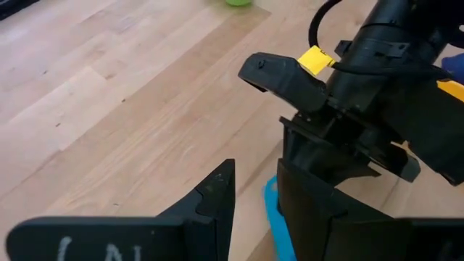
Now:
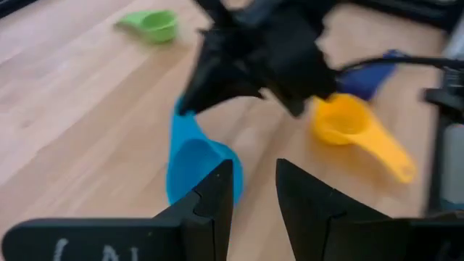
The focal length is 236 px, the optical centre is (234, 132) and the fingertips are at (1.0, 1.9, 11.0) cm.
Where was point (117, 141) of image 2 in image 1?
[192, 101]
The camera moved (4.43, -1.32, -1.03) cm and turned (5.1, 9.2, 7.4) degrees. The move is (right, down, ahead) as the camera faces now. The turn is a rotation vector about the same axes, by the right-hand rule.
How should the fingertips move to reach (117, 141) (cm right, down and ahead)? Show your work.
In image 1: (192, 101)
Lens distortion: small
Corrected for the turn = (192, 101) rotated by (-5.1, -9.2, -7.4) degrees = (149, 130)
Shift in x = 149 - 117 = 32 px
Pixels from centre = 149 - 234 = -85 px
Depth = (focal length × move right - pixels from centre × move ahead) / shift = (236 × 4.43 - (-85) × (-1.03)) / 32 = (1045.48 - 87.55) / 32 = 957.93 / 32 = 29.9 cm
Right of the camera = (x - centre x) × depth / focal length = (117 - 234) × 29.9 / 236 = -14.8 cm
Down from the camera = (y - centre y) × depth / focal length = (141 - 132) × 29.9 / 236 = 1.1 cm
Offset = (right, down, depth) - fingertips = (-14.8, 1.1, 29.9) - (1.0, 1.9, 11.0) = (-15.8, -0.8, 18.9) cm
Between the fingers? no
